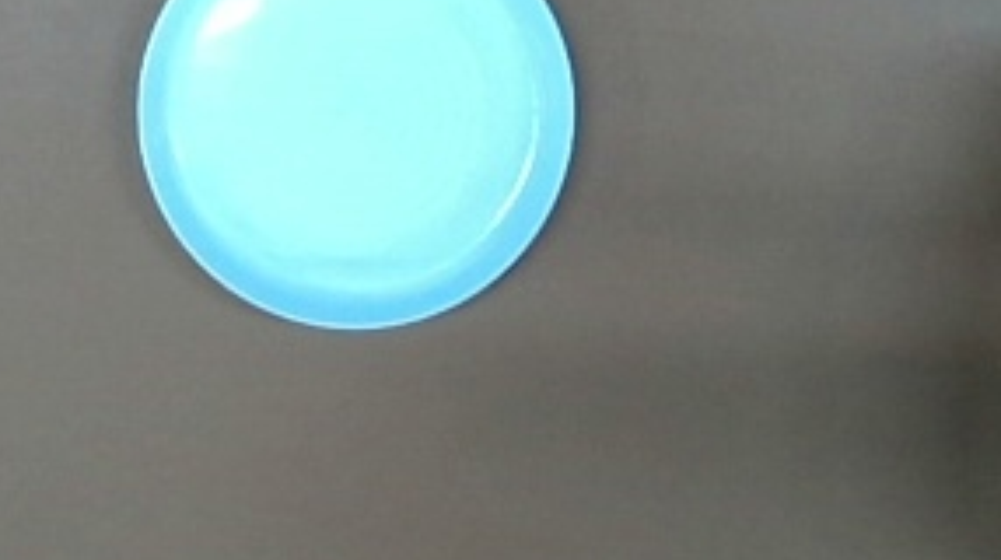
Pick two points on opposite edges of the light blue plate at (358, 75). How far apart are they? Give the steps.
True span: about 18.4 cm
Edges: (141, 110), (572, 110)
Span in the image = 572 - 141 = 431 px
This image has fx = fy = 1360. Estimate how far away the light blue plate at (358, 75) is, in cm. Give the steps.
Depth = focal length * true span / span in the image = 1360 * 18.4 / 431 = 58.1 cm
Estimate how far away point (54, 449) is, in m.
0.607
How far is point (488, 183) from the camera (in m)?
0.592
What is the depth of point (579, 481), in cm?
61.0
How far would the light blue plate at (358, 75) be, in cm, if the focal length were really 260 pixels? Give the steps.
Depth = focal length * true span / span in the image = 260 * 18.4 / 431 = 11.1 cm
